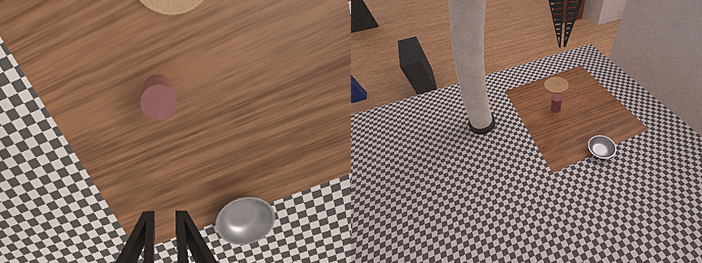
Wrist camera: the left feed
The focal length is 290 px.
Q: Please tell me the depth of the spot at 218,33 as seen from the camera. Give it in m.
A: 0.320 meters
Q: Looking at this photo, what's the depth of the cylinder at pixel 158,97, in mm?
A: 283 millimeters
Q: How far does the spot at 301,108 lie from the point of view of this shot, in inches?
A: 14.2 inches
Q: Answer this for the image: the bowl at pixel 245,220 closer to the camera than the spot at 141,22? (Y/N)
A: N
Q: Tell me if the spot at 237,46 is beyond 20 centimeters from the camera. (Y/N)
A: Y
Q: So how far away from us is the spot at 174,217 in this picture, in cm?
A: 40.8 centimeters
